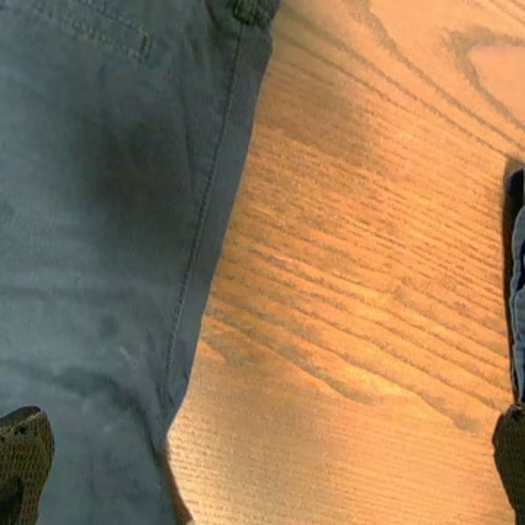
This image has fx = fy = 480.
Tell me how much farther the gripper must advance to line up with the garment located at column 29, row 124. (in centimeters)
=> 13.4 centimetres
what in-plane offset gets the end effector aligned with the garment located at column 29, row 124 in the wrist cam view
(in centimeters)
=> left 10.4 centimetres, up 3.7 centimetres
